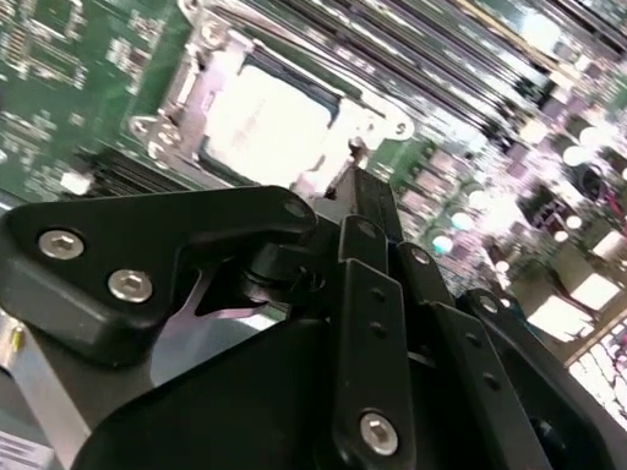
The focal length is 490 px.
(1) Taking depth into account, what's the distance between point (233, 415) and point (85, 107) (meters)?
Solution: 0.177 m
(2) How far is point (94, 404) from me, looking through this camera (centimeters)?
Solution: 6.8 cm
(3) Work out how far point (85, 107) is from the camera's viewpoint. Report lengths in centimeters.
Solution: 20.3 cm
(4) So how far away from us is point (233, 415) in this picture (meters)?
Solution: 0.068 m
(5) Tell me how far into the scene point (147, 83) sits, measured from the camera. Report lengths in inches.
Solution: 7.7 in
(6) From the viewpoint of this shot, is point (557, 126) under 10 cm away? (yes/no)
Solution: No
